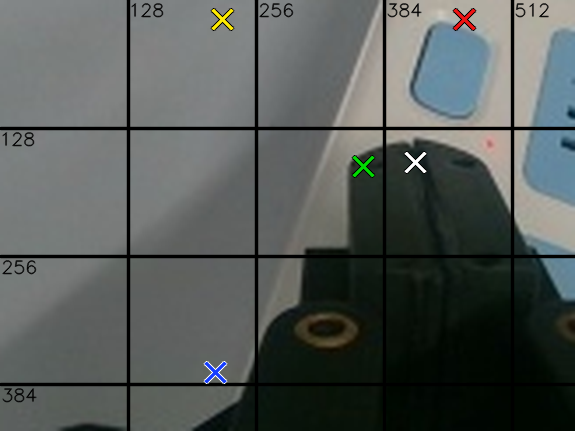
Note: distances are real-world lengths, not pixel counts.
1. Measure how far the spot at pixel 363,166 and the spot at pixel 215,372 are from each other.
Around 5.7 cm.
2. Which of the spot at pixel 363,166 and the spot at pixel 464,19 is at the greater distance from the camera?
The spot at pixel 464,19.
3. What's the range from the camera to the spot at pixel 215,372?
Around 13.5 cm.
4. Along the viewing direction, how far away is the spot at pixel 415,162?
Around 9.5 cm.
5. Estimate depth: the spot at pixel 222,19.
Around 15.9 cm.
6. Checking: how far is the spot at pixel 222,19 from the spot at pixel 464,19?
Around 5.3 cm.
